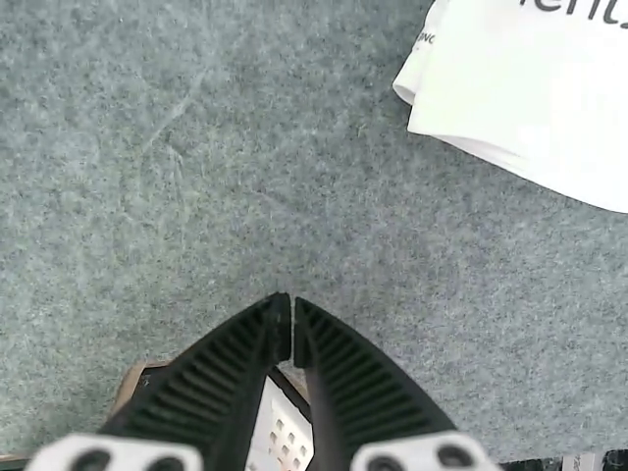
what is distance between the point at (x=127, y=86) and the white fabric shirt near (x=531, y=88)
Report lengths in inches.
6.8
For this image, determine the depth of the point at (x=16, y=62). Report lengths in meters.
0.194
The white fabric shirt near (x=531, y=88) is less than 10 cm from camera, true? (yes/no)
No
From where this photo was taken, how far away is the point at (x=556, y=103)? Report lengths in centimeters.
17.9
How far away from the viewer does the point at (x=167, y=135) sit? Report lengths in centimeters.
20.5
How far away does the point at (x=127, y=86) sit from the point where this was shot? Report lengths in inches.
7.8
